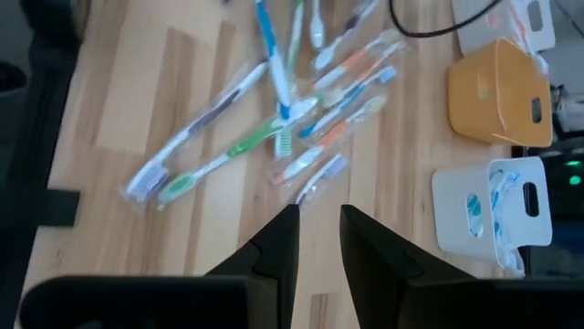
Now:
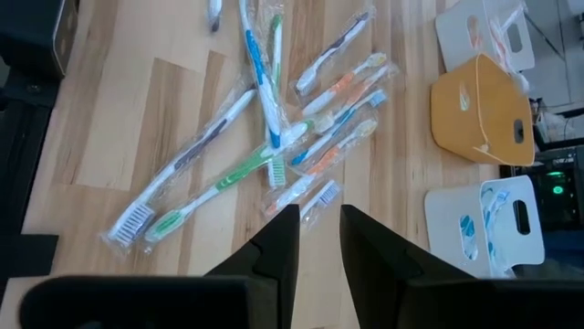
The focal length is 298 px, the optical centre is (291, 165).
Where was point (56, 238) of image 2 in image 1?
[78, 193]
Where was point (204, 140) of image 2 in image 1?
[217, 108]
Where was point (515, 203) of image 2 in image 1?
[525, 185]
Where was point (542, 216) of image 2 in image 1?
[555, 203]
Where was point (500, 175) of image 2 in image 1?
[511, 156]
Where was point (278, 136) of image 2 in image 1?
[288, 108]
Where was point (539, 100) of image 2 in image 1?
[561, 88]
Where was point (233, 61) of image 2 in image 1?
[244, 32]
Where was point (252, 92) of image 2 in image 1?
[264, 65]
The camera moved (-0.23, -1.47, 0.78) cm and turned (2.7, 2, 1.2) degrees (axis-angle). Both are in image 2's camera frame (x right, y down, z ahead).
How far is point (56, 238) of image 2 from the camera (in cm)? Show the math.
In image 1: (78, 193)
Lens distortion: small
With the camera's turn undone = (78, 193) rotated by (-2.7, -2, -1.2) degrees = (61, 213)
Parallax in y = 213 - 238 = -25 px
Pixels from centre = 213 - 165 = 48 px
Depth = (focal length * move down - pixels from centre * move ahead) / parallax = (298 * (-1.47) - 48 * 0.78) / (-25) = (-438.06 - 37.44) / (-25) = -475.5 / (-25) = 19.0 cm
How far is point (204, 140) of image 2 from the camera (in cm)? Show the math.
In image 1: (217, 108)
Lens distortion: small
With the camera's turn undone = (217, 108) rotated by (-2.7, -2, -1.2) degrees = (205, 124)
Parallax in y = 124 - 140 = -16 px
Pixels from centre = 124 - 165 = -41 px
Depth = (focal length * move down - pixels from centre * move ahead) / parallax = (298 * (-1.47) - (-41) * 0.78) / (-16) = (-438.06 - (-31.98)) / (-16) = -406.08 / (-16) = 25.4 cm
